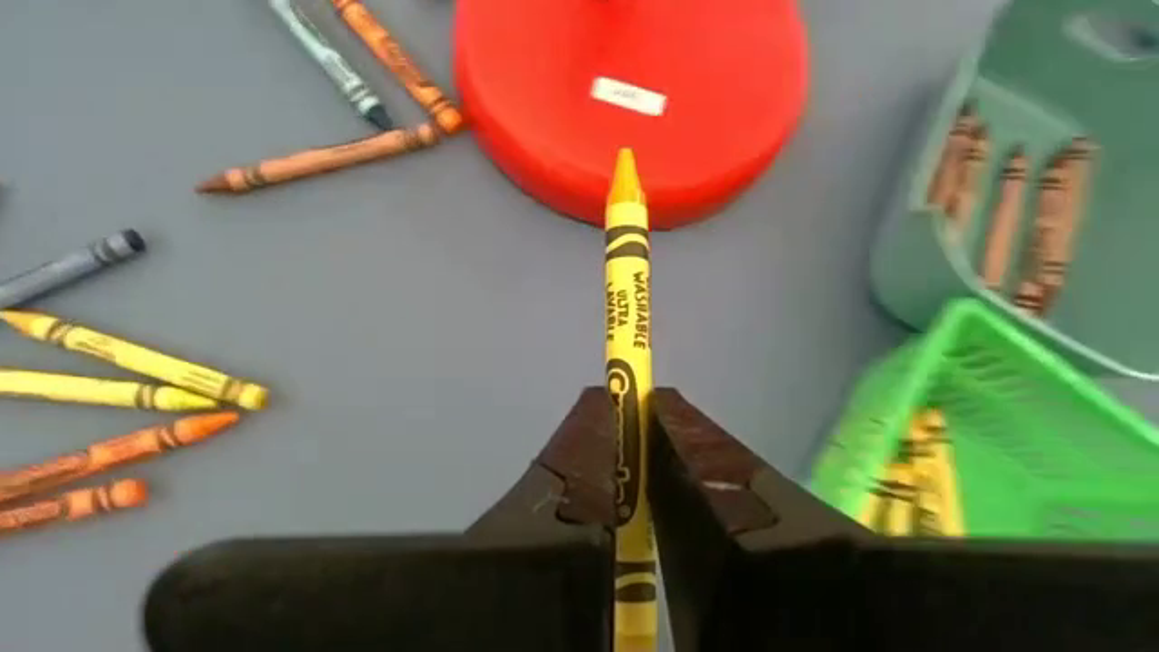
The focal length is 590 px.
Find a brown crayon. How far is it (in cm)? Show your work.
Location: (316, 162)
Edges: (198, 189), (437, 133)
Apparent size = √((437 − 198)² + (189 − 133)²) = 245 px
Real size ≈ 9.1 cm
Depth = focal length × real size ÷ apparent size = 590 × 9.1 ÷ 245 = 21.9 cm
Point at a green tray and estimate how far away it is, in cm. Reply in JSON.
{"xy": [1056, 451], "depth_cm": 21.7}
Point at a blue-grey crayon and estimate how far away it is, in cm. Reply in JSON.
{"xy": [122, 245], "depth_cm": 20.7}
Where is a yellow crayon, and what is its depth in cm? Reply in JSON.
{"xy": [42, 326], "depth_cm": 19.6}
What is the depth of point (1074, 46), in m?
0.252
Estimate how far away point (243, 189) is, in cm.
21.9
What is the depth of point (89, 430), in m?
0.198
